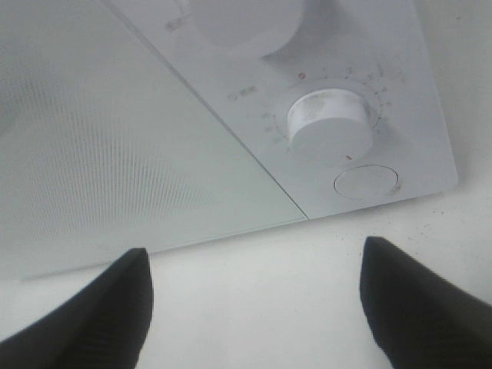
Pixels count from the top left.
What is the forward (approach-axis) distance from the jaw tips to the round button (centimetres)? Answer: 10.5 centimetres
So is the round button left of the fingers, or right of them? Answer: right
